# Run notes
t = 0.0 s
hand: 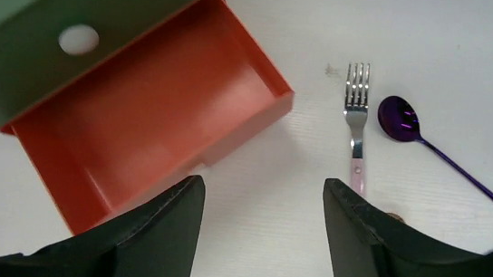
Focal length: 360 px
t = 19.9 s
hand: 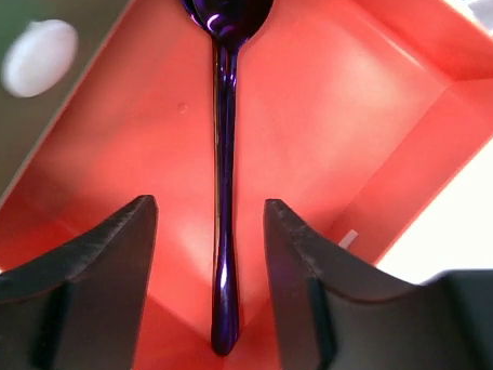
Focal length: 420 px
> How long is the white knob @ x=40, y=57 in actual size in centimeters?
roughly 2.2cm
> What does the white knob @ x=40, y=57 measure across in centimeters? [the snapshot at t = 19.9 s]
roughly 1.5cm
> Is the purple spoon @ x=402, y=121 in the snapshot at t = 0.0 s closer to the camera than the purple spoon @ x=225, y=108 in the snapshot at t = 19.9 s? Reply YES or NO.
NO
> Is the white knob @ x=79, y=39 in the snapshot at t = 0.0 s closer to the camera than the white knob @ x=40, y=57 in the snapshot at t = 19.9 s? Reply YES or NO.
NO
